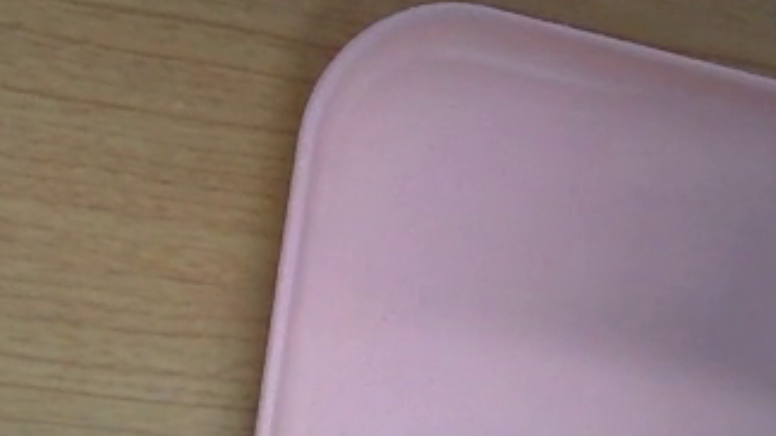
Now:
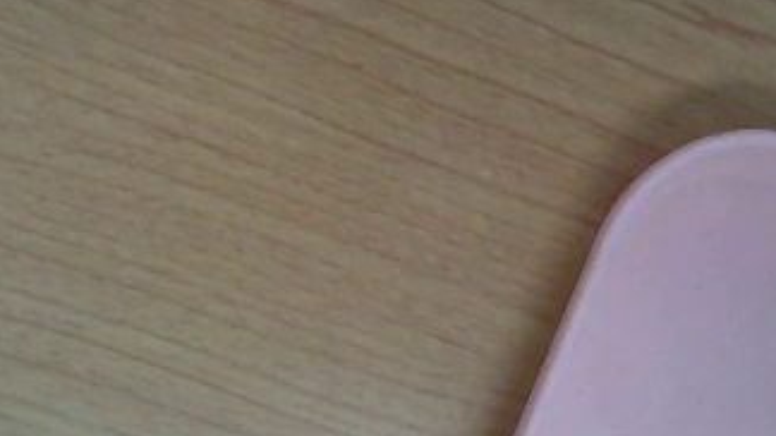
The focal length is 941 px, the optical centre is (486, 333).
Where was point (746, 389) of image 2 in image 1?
[497, 265]
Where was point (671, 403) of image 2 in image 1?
[427, 294]
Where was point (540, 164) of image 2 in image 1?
[231, 86]
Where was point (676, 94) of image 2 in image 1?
out of view
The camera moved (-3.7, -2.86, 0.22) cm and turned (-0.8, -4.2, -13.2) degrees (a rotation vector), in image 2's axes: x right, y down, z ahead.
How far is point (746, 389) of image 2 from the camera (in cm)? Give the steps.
Same point in image 1: (497, 265)
Lens distortion: small
Corrected for the turn = (497, 265) rotated by (0.8, 4.2, 13.2) degrees = (582, 264)
Shift in x = 582 - 746 = -164 px
Pixels from centre = 582 - 486 = 96 px
Depth = (focal length · move right - pixels from centre · move ahead) / shift = (941 · (-3.7) - 96 · 0.22) / (-164) = (-3481.7 - 21.12) / (-164) = -3502.82 / (-164) = 21.4 cm
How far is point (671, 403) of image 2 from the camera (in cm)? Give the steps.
Same point in image 1: (427, 294)
Lens distortion: small
Corrected for the turn = (427, 294) rotated by (0.8, 4.2, 13.2) degrees = (507, 276)
Shift in x = 507 - 671 = -164 px
Pixels from centre = 507 - 486 = 21 px
Depth = (focal length · move right - pixels from centre · move ahead) / shift = (941 · (-3.7) - 21 · 0.22) / (-164) = (-3481.7 - 4.62) / (-164) = -3486.32 / (-164) = 21.3 cm
